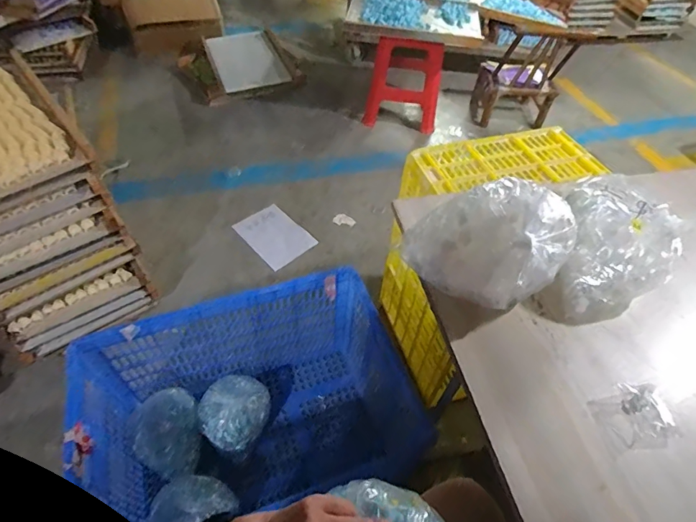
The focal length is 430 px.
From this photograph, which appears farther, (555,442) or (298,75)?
(298,75)

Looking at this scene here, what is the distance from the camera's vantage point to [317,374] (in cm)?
124.1

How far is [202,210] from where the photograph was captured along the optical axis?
62.75 inches

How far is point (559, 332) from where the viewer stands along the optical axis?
0.587 m

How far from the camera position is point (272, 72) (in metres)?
2.002

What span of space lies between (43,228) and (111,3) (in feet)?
5.133

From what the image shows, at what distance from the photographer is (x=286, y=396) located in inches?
47.79

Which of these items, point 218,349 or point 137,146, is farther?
point 137,146

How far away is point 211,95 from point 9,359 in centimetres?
131.3

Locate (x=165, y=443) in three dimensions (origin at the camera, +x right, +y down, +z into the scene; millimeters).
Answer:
(-422, 422, 989)

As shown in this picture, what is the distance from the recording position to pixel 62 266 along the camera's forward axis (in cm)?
106.7

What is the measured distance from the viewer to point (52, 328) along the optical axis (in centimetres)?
114.2

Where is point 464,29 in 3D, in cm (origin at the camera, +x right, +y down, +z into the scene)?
(47.1, -93.2, 172.3)

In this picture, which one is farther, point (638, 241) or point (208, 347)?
point (208, 347)

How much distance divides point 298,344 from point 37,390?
69.7cm

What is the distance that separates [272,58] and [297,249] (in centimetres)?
104.6

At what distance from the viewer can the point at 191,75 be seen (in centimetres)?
199.4

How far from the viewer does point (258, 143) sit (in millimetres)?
1796

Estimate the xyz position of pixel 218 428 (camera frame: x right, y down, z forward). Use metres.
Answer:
(-0.307, 0.397, 1.010)

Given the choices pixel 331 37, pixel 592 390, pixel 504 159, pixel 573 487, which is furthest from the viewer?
pixel 331 37

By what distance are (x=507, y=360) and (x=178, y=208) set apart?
1359 millimetres

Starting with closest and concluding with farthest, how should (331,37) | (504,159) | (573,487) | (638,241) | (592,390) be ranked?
(573,487)
(592,390)
(638,241)
(504,159)
(331,37)

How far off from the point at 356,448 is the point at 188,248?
0.866m
